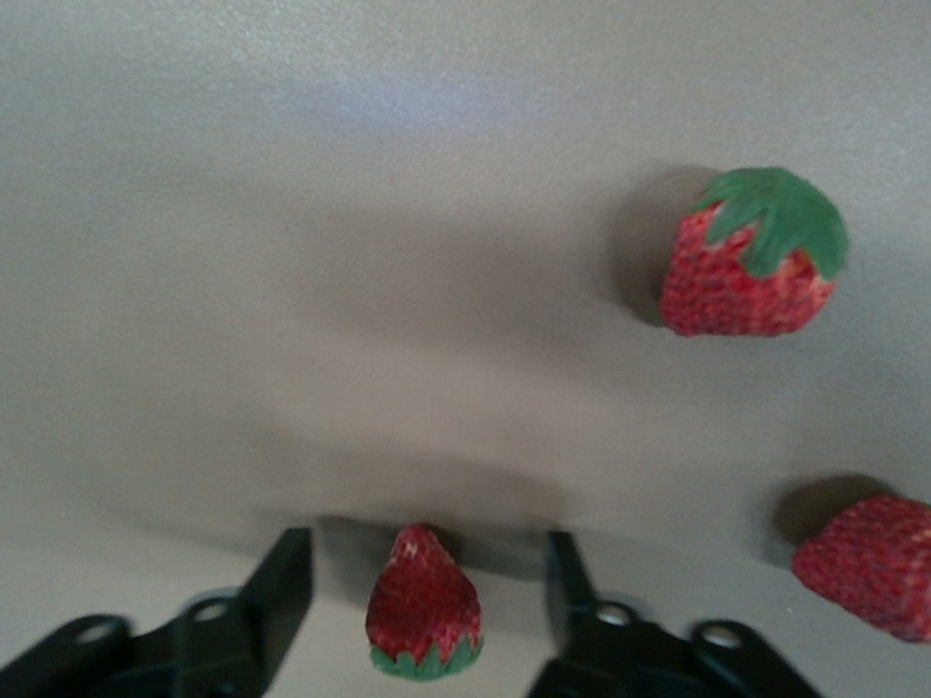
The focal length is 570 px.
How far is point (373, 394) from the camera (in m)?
0.14
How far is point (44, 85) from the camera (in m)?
0.12
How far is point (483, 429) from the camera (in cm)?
14.5
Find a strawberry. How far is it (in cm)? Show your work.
Position in the image: (761, 246)
Edge pixels: (754, 169), (754, 333)
Apparent size = 333 - 169 = 164 px
Real size ≈ 3.1 cm
Distance from the camera = focal length · real size / apparent size = 570 · 3.1 / 164 = 10.8 cm
